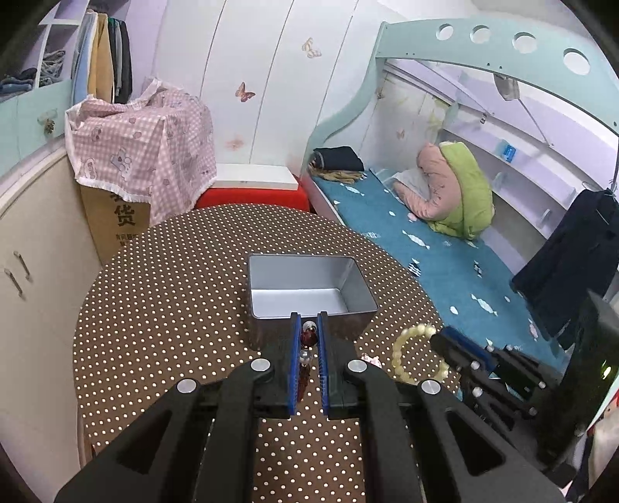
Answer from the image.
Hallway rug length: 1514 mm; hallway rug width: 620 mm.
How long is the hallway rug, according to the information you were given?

The hallway rug is 1514 mm long.

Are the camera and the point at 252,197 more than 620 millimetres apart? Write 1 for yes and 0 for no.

1

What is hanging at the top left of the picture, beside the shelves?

Clothes

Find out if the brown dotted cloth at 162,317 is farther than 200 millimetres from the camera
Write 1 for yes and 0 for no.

1

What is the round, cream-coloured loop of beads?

A beaded bracelet

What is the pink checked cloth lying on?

The pink checked cloth is draped over a cardboard box.

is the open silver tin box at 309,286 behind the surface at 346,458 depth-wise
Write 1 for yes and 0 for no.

1

